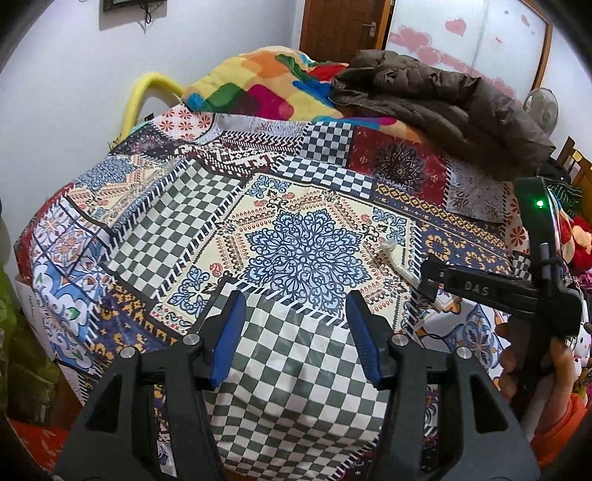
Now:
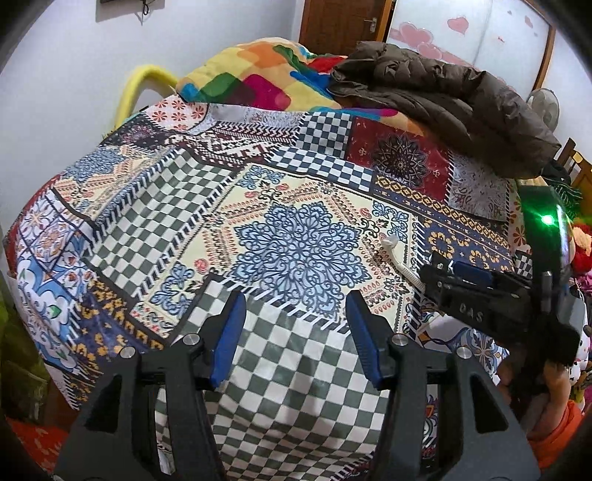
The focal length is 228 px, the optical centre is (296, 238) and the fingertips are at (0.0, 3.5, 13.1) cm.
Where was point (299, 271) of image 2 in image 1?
[306, 273]
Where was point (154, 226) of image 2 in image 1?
[169, 233]
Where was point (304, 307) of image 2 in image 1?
[311, 305]
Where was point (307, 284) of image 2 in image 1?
[313, 285]
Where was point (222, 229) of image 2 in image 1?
[234, 236]
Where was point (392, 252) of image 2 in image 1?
[391, 255]
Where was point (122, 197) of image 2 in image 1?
[138, 206]
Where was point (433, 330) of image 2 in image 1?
[429, 326]
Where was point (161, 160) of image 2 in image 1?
[173, 170]
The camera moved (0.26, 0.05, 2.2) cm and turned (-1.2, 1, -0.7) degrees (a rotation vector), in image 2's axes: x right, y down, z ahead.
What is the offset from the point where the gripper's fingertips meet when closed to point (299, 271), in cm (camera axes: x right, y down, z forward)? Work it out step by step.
In image 1: (306, 273)
Lens distortion: small
With the camera's turn undone = (306, 273) rotated by (1.2, -1, 0.7) degrees = (302, 268)
Disparity in x = 302 − 299 = 3 px, too small to triangulate
Estimated depth ≈ 20.7 cm
Right of the camera = (x − centre x) × depth ÷ focal length = (299 − 296) × 20.7 ÷ 228 = 0.3 cm
Down from the camera = (y − centre y) × depth ÷ focal length = (271 − 238) × 20.7 ÷ 228 = 3.0 cm
Offset = (right, down, depth) − fingertips = (0.3, 3.0, 20.7) − (0.0, 3.5, 13.1) = (0.3, -0.5, 7.6) cm
If I closed now, would that point be between the fingertips? no
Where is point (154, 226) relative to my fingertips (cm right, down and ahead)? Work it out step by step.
In image 1: (169, 233)
Lens distortion: too large to triangulate
Estimated depth ≈ 22.1 cm
Right of the camera ≈ -16.1 cm
Down from the camera ≈ -1.3 cm
Offset = (right, down, depth) − fingertips = (-16.1, -1.3, 22.1) − (0.0, 3.5, 13.1) = (-16.1, -4.8, 9.0) cm
If I closed now, would that point be between the fingertips? no
